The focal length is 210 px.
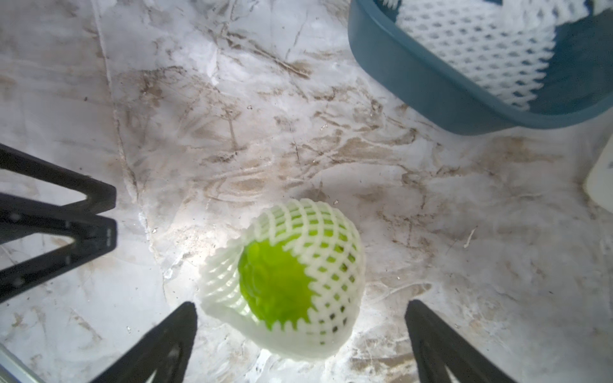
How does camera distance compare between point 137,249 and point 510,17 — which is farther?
point 137,249

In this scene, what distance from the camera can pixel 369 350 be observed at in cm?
17.4

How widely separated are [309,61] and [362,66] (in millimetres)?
44

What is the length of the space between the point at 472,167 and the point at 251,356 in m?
0.23

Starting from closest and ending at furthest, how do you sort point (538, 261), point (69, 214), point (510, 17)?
point (69, 214) < point (510, 17) < point (538, 261)

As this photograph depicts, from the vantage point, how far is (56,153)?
0.19m

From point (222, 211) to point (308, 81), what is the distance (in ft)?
0.41

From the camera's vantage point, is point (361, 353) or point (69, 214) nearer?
point (69, 214)

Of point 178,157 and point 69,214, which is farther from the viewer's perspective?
point 178,157

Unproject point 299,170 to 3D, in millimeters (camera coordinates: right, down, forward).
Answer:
(-2, -15, 178)

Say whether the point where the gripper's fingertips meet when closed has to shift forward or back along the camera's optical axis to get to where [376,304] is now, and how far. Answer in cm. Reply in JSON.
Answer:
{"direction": "forward", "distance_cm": 7.9}

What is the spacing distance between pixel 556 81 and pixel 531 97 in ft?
0.05

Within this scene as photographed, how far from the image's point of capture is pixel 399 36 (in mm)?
112

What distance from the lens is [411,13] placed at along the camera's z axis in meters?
0.15

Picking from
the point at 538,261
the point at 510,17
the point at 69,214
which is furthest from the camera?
the point at 538,261

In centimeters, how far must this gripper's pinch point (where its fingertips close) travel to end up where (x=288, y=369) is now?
11.9

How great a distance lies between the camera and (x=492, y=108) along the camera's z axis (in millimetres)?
109

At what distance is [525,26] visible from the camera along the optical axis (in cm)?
13.8

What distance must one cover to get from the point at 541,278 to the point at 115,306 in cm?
35.0

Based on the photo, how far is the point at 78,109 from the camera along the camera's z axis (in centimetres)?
18.5

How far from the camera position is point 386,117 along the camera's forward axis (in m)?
0.18

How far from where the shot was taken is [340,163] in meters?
0.18

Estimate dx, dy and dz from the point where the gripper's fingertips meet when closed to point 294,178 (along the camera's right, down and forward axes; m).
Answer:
(-0.007, -0.060, 0.083)

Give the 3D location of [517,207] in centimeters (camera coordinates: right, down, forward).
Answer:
(17.2, 1.3, 17.2)

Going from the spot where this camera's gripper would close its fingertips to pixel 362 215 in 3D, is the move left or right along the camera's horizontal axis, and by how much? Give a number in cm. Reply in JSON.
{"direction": "right", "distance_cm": 4.9}

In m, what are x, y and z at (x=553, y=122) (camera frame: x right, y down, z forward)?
(0.127, -0.032, 0.108)

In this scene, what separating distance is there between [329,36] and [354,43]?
0.04 m
